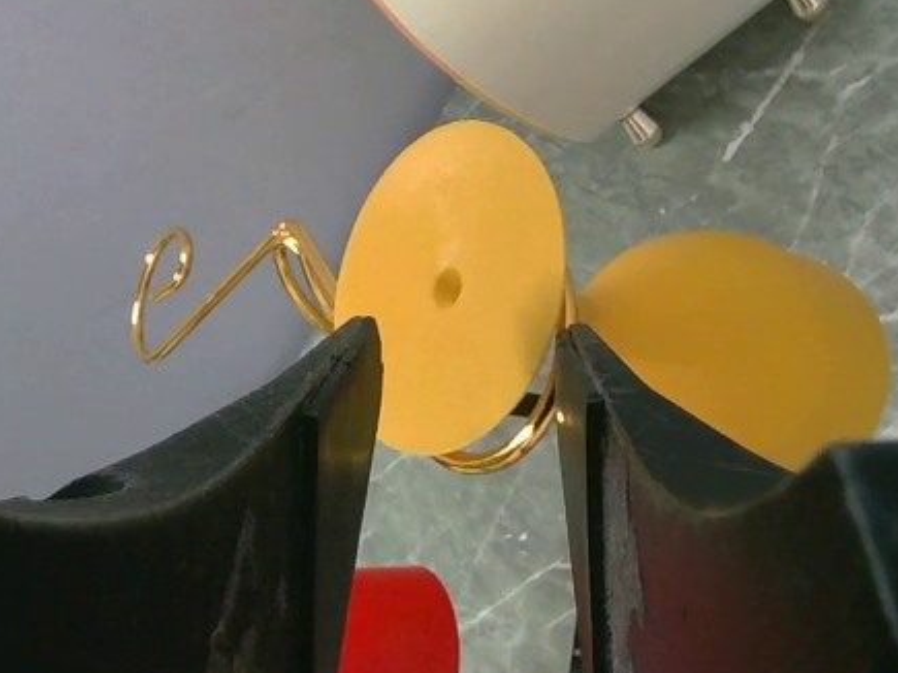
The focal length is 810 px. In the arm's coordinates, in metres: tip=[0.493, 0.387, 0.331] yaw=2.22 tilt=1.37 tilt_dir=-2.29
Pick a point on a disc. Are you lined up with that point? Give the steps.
Disc: pixel (453, 261)
Spot straight below the gripper: (778, 417)
Error right in the image ≈ -0.024 m
Error up in the image ≈ 0.023 m
Image right, in the arm's axes = (cos(yaw), sin(yaw)) = (cos(2.22), sin(2.22)) = (-0.605, 0.797)
Image up, in the arm's axes = (-sin(yaw), cos(yaw)) = (-0.797, -0.605)
Move = error right * image right + error up * image up = -0.024 * (-0.605, 0.797) + 0.023 * (-0.797, -0.605) = (-0.004, -0.033) m
New position = tip + move = (0.493, 0.387) + (-0.004, -0.033) = (0.489, 0.354) m
Length of the move = sqrt((-0.004)^2 + (-0.033)^2) = 0.033 m
Lined up (within 0.02 m)? 0.033 >= 0.02, so no
